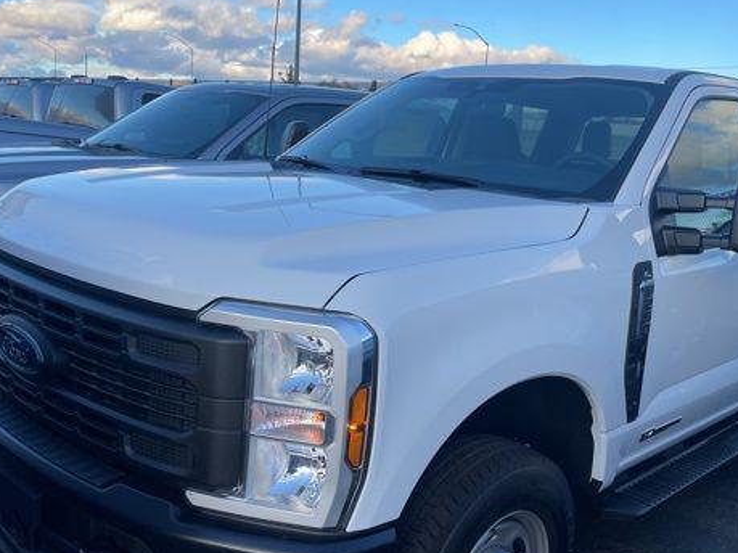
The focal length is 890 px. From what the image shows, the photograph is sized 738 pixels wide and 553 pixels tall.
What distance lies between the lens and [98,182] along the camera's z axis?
2826 millimetres

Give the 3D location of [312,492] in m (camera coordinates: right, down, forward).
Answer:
(-0.13, 0.49, 2.00)

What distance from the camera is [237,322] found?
2001 mm

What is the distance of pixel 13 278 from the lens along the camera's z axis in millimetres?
2532

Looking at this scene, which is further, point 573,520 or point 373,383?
point 573,520

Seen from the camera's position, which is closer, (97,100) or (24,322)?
(24,322)

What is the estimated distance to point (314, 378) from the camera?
1972 mm

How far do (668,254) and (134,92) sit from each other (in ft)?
24.8

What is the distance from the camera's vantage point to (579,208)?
9.24 ft

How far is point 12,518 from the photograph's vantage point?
8.14ft

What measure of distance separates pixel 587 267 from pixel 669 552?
1720 millimetres

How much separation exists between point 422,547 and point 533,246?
36.2 inches

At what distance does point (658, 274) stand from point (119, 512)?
189cm

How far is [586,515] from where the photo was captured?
322 cm

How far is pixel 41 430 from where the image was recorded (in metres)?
2.54

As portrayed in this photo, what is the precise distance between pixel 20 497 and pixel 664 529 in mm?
2832

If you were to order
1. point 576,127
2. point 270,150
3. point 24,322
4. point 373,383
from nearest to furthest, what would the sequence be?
point 373,383 < point 24,322 < point 576,127 < point 270,150

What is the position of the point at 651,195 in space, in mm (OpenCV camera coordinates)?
(979, -280, 3072)

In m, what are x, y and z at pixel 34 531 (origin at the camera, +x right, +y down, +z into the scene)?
(-0.89, 0.68, 2.36)

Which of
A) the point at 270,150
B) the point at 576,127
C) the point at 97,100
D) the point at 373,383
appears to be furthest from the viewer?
the point at 97,100

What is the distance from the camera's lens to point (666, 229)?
304cm

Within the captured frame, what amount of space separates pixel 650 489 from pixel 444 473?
53.1 inches

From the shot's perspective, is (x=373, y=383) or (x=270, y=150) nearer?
(x=373, y=383)
